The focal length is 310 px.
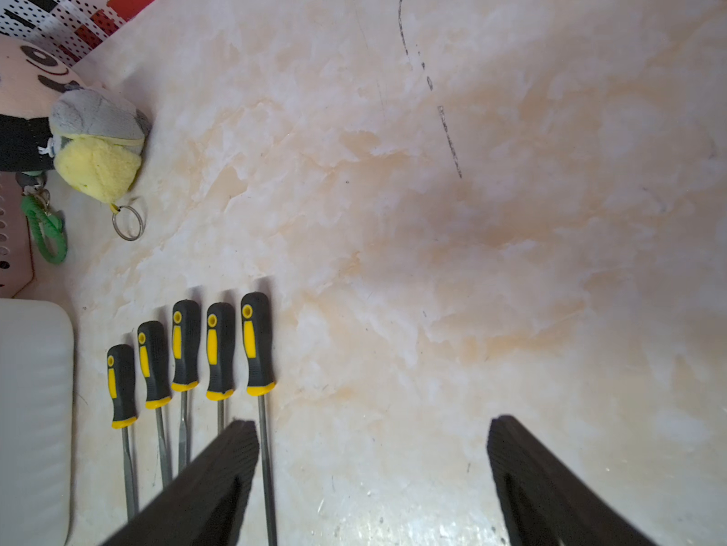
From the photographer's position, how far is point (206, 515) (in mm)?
72

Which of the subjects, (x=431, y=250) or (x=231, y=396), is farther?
(x=231, y=396)

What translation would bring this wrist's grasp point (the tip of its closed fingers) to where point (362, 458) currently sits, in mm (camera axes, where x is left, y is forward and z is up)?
(2, 85, -52)

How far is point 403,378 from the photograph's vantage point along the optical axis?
0.572 ft

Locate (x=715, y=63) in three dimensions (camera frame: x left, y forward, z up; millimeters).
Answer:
(-156, 131, 86)

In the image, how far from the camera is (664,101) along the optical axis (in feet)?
0.448

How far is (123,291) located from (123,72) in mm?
205

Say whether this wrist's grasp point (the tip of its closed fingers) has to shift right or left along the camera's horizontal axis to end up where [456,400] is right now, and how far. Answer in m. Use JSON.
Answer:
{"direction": "right", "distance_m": 0.048}

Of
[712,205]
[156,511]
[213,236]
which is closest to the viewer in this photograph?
[156,511]

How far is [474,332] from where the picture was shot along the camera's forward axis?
0.529ft

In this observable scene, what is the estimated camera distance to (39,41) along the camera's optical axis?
360 millimetres

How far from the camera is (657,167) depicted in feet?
0.446

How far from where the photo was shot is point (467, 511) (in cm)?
15.7

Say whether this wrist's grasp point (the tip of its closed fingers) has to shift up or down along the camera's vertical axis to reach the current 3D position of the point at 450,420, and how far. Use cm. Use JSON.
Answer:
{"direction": "down", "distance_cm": 2.3}

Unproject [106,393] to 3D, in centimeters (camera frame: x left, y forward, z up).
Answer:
(22.9, 27.8, -10.0)

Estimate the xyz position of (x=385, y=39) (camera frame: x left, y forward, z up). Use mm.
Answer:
(-15, 195, 140)

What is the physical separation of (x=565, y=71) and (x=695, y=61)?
0.051 m

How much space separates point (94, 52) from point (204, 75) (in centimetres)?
18.1

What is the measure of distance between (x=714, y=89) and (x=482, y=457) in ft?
0.620

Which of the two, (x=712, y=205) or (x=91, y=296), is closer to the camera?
(x=712, y=205)

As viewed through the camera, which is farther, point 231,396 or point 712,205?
point 231,396

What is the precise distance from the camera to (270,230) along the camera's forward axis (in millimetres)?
220

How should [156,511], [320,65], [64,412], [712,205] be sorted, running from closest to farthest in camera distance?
[156,511], [712,205], [320,65], [64,412]

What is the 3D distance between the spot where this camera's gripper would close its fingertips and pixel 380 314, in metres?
0.091

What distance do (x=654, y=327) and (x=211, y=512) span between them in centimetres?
17.8

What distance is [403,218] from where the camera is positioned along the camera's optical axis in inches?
7.13

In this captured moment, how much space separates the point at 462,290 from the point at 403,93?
0.118 metres
